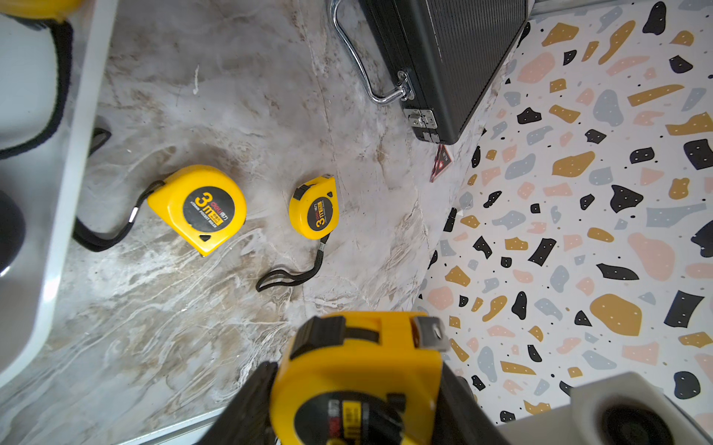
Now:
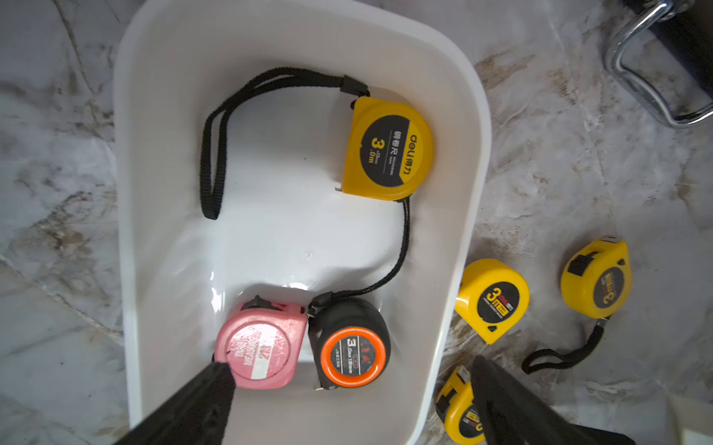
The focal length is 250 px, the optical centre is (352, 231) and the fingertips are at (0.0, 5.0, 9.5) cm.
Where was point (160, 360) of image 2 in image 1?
out of view
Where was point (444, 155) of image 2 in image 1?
out of view
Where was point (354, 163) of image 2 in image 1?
out of view
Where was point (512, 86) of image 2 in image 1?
out of view
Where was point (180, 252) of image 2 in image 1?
out of view
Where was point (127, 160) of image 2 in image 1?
out of view
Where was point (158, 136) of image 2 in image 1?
out of view
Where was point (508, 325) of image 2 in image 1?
[225, 235]
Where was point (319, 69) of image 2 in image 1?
out of view
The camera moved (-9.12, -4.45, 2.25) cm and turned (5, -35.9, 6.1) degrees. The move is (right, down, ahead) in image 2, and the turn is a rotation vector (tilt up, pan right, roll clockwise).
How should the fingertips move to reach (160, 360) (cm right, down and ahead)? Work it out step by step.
In image 1: out of view, so can't triangulate
Depth ≈ 13.6 cm
Right of the camera ≈ -10.4 cm
Down from the camera ≈ 6.5 cm
From the fingertips = (right, down, depth) - fingertips = (-10.4, 6.5, 13.6) - (0.0, 5.0, 9.5) = (-10.4, 1.5, 4.1) cm
Would closing now pinch that exact spot? no
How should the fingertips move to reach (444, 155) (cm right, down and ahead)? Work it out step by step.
In image 1: out of view, so can't triangulate
Depth ≈ 14.9 cm
Right of the camera ≈ 5.5 cm
Down from the camera ≈ -4.2 cm
From the fingertips = (right, down, depth) - fingertips = (5.5, -4.2, 14.9) - (0.0, 5.0, 9.5) = (5.5, -9.2, 5.4) cm
Would closing now pinch that exact spot? no
